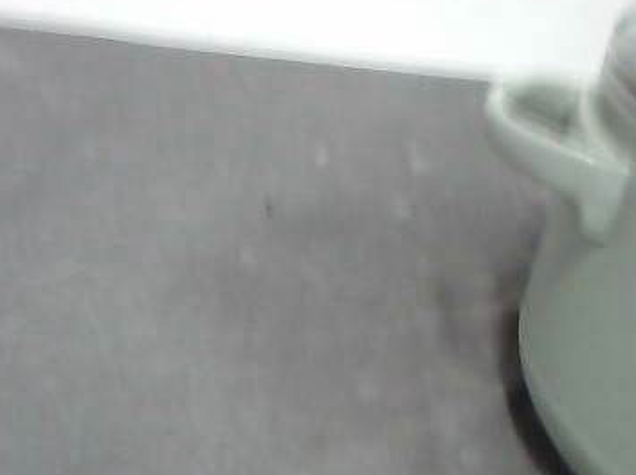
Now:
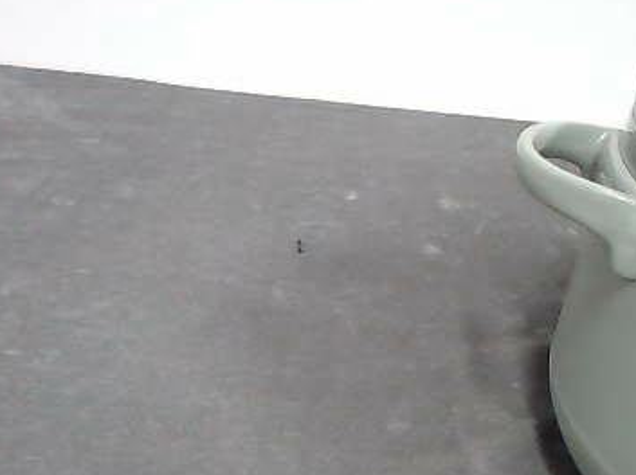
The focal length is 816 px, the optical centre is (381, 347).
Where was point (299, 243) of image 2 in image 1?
[268, 206]
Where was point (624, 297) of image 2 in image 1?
[593, 260]
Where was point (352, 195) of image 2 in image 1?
[321, 155]
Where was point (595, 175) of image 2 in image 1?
[564, 135]
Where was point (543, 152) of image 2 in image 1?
[513, 111]
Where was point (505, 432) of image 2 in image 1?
[475, 396]
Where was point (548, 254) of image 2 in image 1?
[520, 216]
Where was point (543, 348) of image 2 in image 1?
[512, 313]
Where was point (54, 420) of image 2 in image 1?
[20, 388]
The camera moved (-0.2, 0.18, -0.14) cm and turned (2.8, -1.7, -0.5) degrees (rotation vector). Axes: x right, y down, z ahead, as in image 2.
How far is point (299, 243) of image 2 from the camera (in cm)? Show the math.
In image 1: (268, 206)
Lens distortion: small
Without the rotation = (268, 206) rotated by (-2.8, 1.7, 0.5) degrees = (294, 246)
Parallax in x = 294 - 299 = -5 px, too small to triangulate
Estimated depth: about 47.3 cm
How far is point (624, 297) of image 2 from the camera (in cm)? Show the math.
In image 1: (593, 260)
Lens distortion: small
Without the rotation = (593, 260) rotated by (-2.8, 1.7, 0.5) degrees = (619, 302)
Parallax in x = 619 - 624 = -5 px, too small to triangulate
Estimated depth: about 25.5 cm
